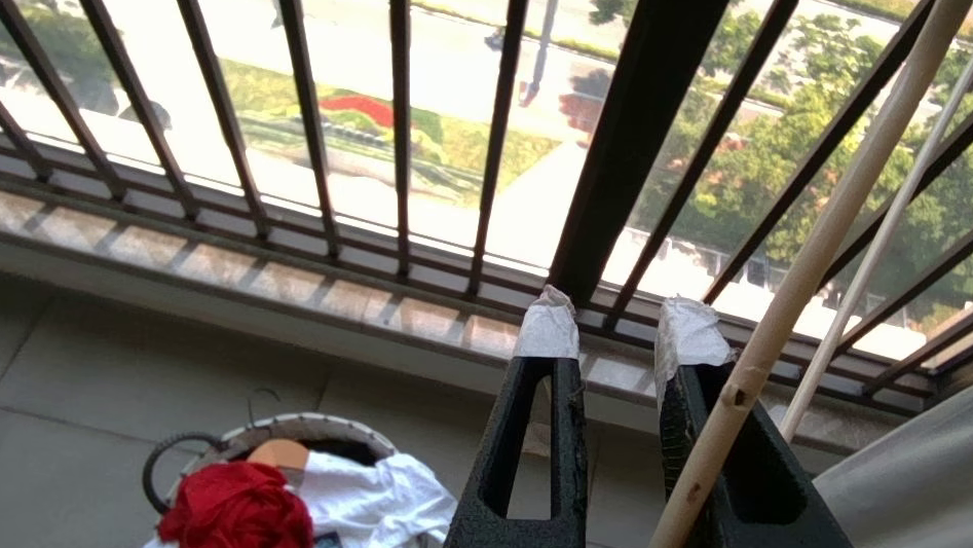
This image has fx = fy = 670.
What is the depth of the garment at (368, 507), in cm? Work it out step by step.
Real span ≈ 15.8 cm
Opposite edges: (336, 534), (423, 464)
Apparent span = √((423 - 336)² + (534 - 464)²) = 112 px
Distance = focal length × real span / apparent span = 670 × 15.8 / 112 = 94.5 cm
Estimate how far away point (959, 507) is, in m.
0.52
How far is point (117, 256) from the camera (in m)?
1.17
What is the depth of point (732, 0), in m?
0.67
